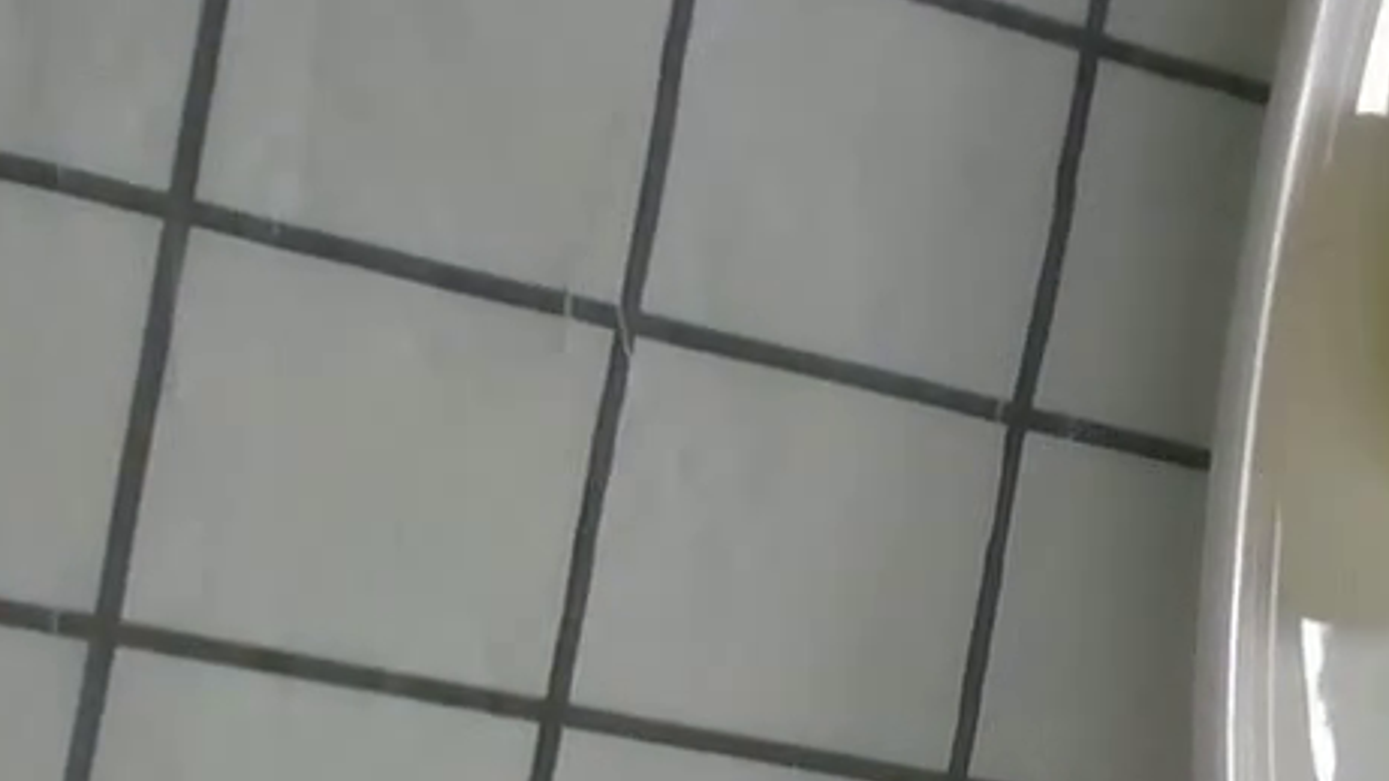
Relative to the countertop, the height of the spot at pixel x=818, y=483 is 0.0 centimetres.
